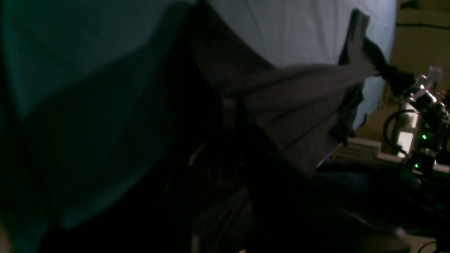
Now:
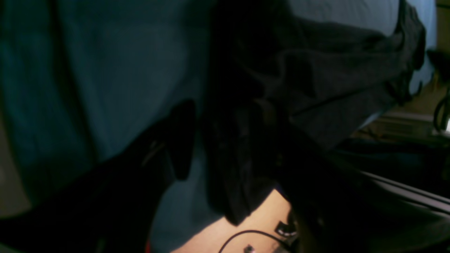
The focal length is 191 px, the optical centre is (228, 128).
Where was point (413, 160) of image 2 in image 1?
[361, 179]
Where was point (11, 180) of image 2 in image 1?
out of view
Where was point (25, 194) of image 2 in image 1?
out of view
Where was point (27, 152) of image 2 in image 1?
out of view
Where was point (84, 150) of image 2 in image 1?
out of view
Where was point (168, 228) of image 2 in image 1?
out of view
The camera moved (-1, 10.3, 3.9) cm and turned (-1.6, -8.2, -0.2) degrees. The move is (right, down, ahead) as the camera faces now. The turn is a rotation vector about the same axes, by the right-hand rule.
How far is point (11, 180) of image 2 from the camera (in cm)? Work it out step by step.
In image 1: out of view, so can't triangulate
Depth: about 10.0 cm
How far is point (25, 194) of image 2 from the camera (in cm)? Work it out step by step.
In image 1: out of view, so can't triangulate
Depth: about 10.5 cm
